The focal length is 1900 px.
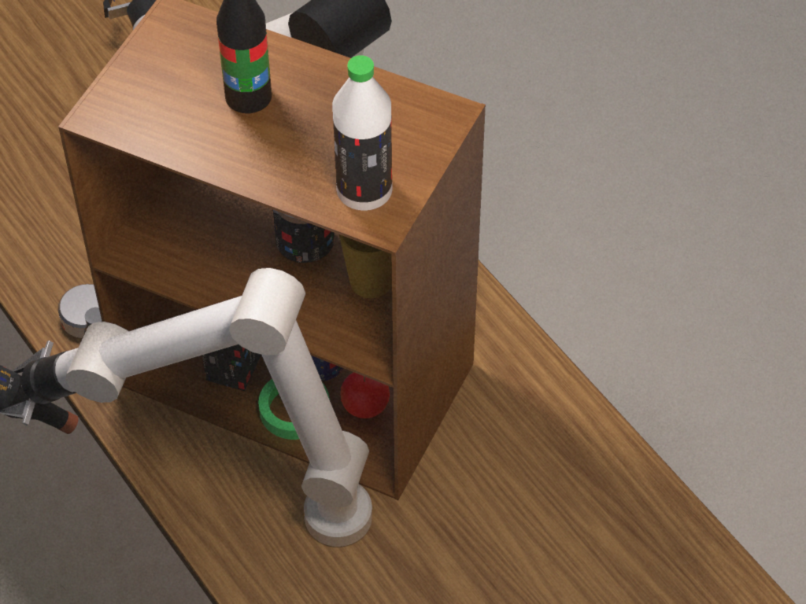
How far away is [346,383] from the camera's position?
9.188 feet

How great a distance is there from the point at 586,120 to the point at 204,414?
5.675 feet

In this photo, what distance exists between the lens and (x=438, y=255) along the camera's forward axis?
2.47 m

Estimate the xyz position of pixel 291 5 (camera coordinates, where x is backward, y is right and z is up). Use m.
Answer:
(-4.524, -0.265, 0.704)

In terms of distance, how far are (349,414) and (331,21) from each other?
0.58 metres

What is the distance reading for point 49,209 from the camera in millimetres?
3079

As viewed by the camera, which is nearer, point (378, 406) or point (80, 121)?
point (80, 121)

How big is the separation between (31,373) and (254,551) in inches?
15.95

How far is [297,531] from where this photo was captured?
2725mm

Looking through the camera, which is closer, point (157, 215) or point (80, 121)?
point (80, 121)

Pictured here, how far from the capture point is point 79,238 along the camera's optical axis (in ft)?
9.98

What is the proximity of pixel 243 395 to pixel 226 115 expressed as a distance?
0.58 m

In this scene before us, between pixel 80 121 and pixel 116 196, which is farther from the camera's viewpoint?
pixel 116 196

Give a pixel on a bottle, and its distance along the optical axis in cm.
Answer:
[40,410], 271.9 cm

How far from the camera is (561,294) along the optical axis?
13.167ft

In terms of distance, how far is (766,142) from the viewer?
4.26 metres

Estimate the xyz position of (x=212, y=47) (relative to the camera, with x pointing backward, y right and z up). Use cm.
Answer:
(-248.7, -24.8, 33.3)

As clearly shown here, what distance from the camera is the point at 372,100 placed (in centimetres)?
218.9
